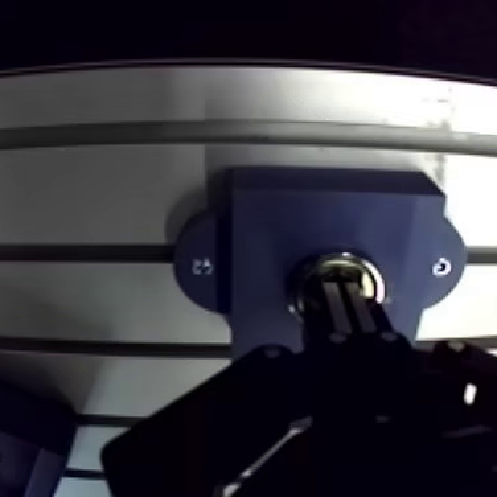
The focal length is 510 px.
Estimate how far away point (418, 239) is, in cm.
17.5
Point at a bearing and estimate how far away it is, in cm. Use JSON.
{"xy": [309, 274], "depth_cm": 17.3}
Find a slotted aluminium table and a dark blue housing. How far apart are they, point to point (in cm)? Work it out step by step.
Slotted aluminium table: at (24, 187), depth ~ 18.5 cm
Dark blue housing: at (274, 212), depth ~ 16.8 cm
Difference in the image plane ~ 9.8 cm
Depth difference = 18.5 - 16.8 = 1.7 cm
Total distance = sqrt(difference in the image plane**2 + depth difference**2) = sqrt(9.8**2 + 1.7**2) = 9.9 cm
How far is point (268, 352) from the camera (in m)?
0.129
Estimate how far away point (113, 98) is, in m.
0.170
